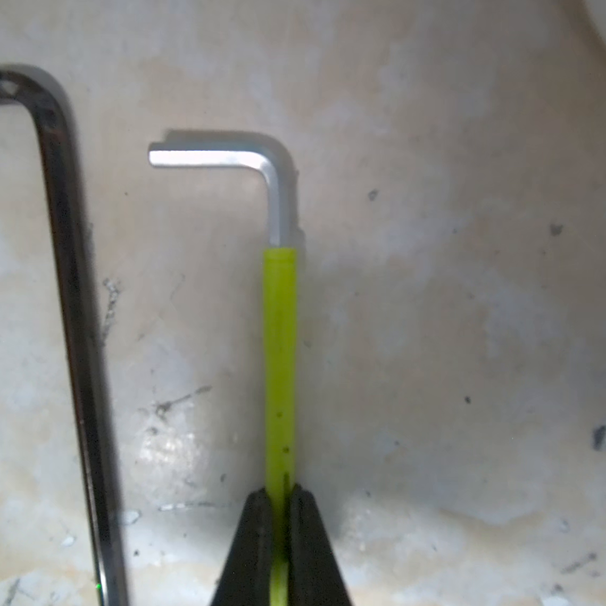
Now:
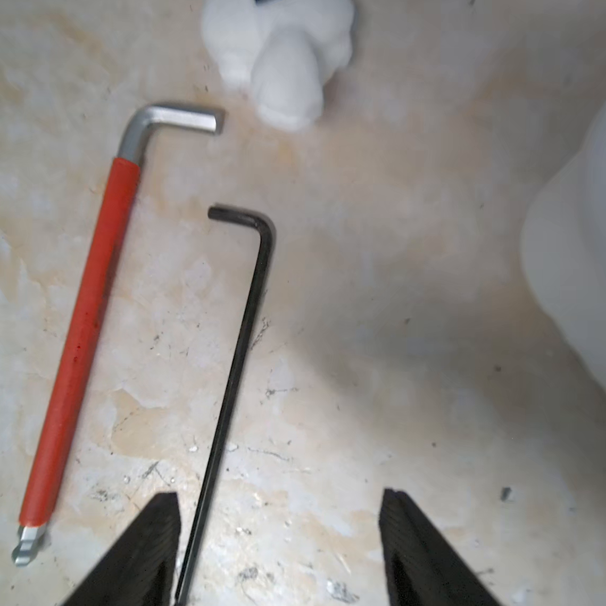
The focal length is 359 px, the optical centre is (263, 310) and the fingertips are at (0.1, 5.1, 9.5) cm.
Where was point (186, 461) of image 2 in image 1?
[64, 563]
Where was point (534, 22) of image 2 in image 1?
out of view
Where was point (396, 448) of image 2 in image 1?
[405, 426]
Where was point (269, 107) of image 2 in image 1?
out of view
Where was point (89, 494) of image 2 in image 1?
out of view
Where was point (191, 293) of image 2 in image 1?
out of view
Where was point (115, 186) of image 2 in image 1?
out of view
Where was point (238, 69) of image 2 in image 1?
out of view
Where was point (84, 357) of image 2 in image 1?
out of view
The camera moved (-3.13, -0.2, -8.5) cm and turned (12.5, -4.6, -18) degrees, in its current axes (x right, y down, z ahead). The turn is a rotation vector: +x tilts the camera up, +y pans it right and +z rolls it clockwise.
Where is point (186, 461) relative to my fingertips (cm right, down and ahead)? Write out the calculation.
In image 1: (64, 563)
Lens distortion: small
Without the rotation = (64, 563) rotated by (-12.5, 4.6, 18) degrees = (-19, 597)
Shift in x = -19 - 186 = -205 px
Pixels from centre = -19 - 263 = -282 px
Depth = (focal length · move right - pixels from centre · move ahead) / shift = (359 · (-3.13) - (-282) · (-8.5)) / (-205) = (-1123.67 - 2397) / (-205) = -3520.67 / (-205) = 17.2 cm
Right of the camera ≈ -3.7 cm
Down from the camera ≈ 6.8 cm
Offset = (right, down, depth) - fingertips = (-3.7, 6.8, 17.2) - (0.1, 5.1, 9.5) = (-3.8, 1.7, 7.7) cm
Between the fingers? no
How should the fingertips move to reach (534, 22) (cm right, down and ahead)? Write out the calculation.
In image 1: out of view, so can't triangulate
Depth ≈ 17.5 cm
Right of the camera ≈ 13.3 cm
Down from the camera ≈ -13.2 cm
Offset = (right, down, depth) - fingertips = (13.3, -13.2, 17.5) - (0.1, 5.1, 9.5) = (13.2, -18.3, 8.0) cm
Between the fingers? no
